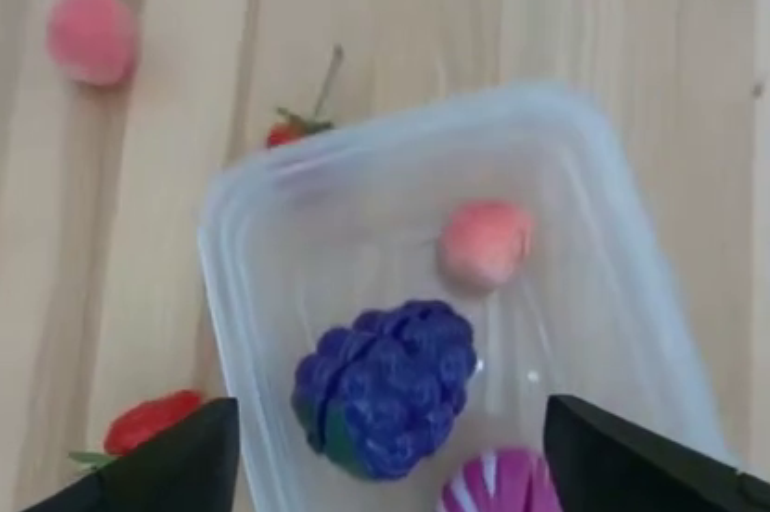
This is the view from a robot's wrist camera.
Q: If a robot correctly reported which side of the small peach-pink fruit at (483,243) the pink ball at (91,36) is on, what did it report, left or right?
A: left
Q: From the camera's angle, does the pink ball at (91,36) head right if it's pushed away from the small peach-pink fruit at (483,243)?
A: no
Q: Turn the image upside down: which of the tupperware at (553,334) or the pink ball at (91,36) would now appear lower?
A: the pink ball
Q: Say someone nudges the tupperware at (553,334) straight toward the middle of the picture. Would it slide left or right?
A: left
